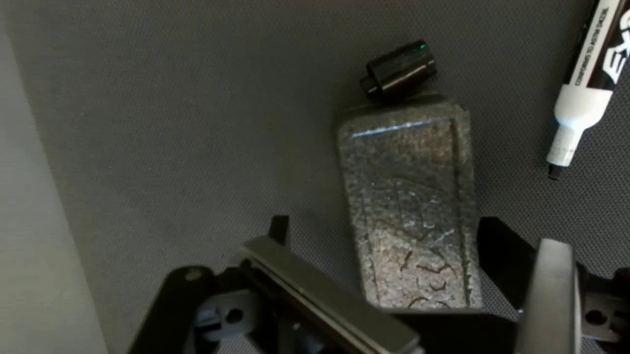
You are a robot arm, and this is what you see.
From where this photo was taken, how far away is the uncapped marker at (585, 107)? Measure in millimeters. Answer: About 140 millimeters.
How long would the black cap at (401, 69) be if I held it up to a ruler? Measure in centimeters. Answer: My estimate is 3 centimeters.
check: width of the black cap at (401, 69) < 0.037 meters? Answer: yes
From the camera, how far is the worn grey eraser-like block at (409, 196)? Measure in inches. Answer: Roughly 5 inches from the viewpoint.
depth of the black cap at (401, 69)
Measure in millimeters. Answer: I'd say 144 millimeters.
